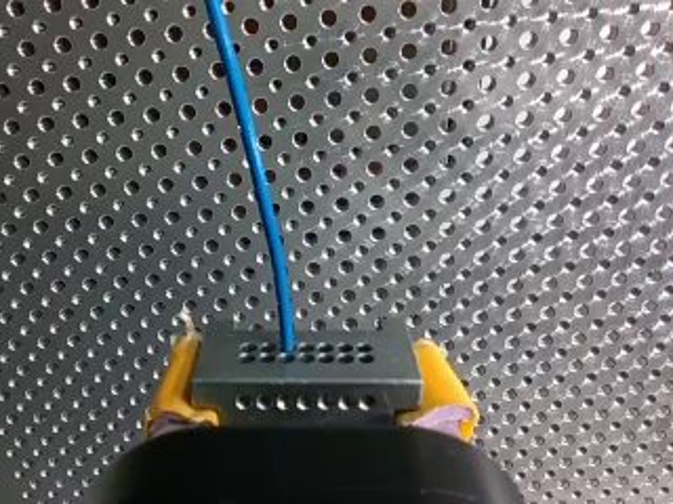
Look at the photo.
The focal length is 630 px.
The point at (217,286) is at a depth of three hundred eighty-nine millimetres.
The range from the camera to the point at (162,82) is three hundred thirty-nine millimetres.
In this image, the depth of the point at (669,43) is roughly three hundred thirty-seven millimetres.
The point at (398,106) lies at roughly three hundred forty-six millimetres from the camera.
